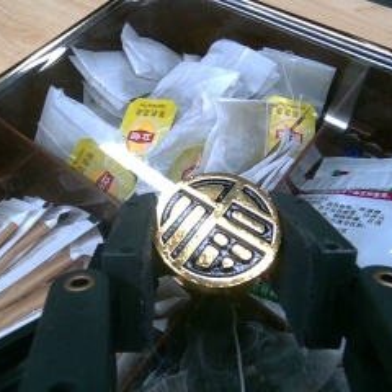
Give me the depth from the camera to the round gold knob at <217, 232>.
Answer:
8.6 centimetres
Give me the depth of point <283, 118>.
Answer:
15.9 centimetres
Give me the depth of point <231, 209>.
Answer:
8.9 centimetres
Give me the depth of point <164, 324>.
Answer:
10.5 centimetres
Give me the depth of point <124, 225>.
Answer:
8.2 centimetres
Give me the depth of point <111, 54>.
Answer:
18.6 centimetres
